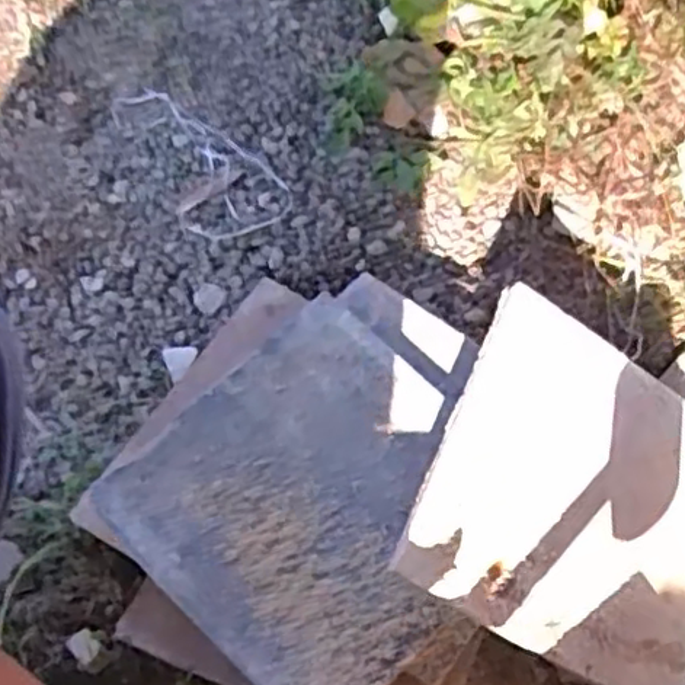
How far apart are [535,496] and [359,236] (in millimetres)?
314

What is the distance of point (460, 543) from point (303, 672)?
5.38 inches

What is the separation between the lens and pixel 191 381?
70.3 cm

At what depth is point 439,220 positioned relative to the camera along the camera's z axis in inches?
32.62

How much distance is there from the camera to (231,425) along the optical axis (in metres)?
0.66

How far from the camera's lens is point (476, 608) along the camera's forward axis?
56.7 cm

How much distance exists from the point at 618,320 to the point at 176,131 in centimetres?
44.8

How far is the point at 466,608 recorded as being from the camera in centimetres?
56.6

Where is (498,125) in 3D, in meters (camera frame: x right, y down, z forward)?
(0.150, -0.203, 0.842)

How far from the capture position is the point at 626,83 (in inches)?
32.58

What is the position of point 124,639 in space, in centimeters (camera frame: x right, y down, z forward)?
(-15.8, 21.8, 64.0)

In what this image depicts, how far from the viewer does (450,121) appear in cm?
84.6

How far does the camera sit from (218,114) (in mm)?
868

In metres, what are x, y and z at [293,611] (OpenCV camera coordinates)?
(-0.033, 0.187, 0.596)

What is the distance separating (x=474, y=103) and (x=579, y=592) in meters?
0.47

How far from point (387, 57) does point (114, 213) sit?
0.30 m

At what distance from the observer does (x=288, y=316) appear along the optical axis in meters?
0.72
